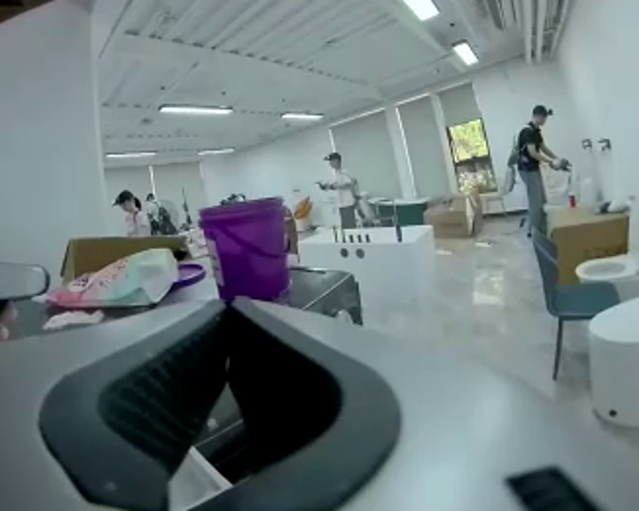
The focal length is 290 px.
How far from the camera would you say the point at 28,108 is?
0.908m

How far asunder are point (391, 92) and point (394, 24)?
6.001 feet

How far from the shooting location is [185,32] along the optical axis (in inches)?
75.57

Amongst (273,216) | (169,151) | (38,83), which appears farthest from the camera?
(169,151)

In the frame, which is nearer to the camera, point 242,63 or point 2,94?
point 2,94

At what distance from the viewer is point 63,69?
1.002 metres

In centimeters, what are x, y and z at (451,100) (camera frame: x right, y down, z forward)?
(231.4, -236.0, 446.3)

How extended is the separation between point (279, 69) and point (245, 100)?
90.9cm

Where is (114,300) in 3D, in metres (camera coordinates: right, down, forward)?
(-0.362, 0.105, 0.475)

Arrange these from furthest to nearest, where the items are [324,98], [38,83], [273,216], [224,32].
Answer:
[324,98] > [224,32] > [38,83] > [273,216]

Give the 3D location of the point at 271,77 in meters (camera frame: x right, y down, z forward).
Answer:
(-0.532, -2.259, 3.302)

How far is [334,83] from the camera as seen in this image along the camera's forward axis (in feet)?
12.764

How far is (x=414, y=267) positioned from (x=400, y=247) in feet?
0.699

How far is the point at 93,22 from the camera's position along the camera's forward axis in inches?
44.14

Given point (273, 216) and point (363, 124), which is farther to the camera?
point (363, 124)

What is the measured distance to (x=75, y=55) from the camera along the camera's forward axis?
103.4cm

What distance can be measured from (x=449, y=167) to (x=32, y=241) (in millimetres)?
5271

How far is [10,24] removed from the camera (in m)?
0.660

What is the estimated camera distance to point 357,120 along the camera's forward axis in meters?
4.649

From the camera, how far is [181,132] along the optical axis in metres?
3.615

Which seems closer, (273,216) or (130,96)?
(273,216)

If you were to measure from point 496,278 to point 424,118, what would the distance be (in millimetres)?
2924

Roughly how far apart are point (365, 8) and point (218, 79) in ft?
6.264
